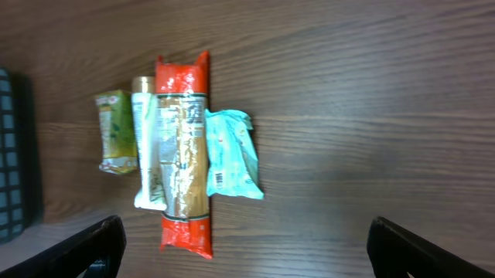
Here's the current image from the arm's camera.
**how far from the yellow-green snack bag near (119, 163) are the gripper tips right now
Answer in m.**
0.360 m.

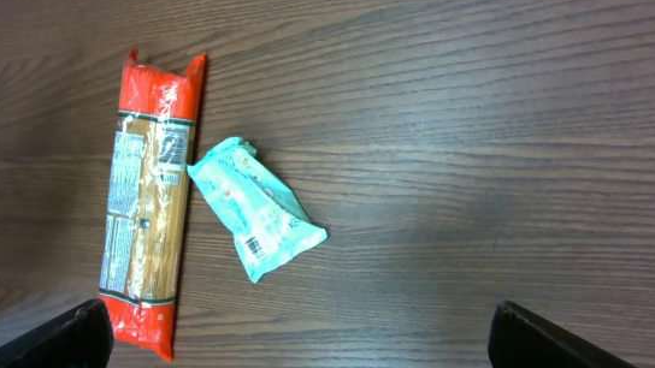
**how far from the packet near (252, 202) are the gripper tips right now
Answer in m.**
0.265 m.

